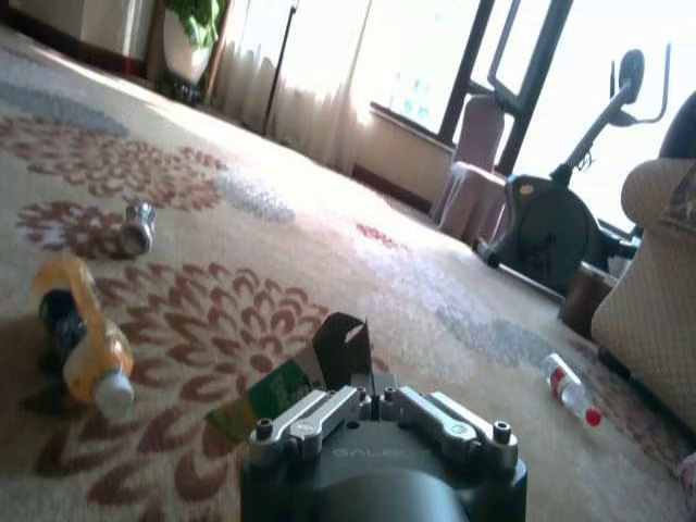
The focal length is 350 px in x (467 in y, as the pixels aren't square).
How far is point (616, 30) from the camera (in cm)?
300.6
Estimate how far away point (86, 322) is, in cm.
40.0
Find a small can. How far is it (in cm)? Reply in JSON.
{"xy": [136, 234], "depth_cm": 66.2}
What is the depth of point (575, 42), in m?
3.030
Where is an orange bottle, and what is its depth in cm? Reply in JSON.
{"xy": [98, 367], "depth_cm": 37.5}
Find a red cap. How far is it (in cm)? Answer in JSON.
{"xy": [593, 418], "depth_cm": 85.4}
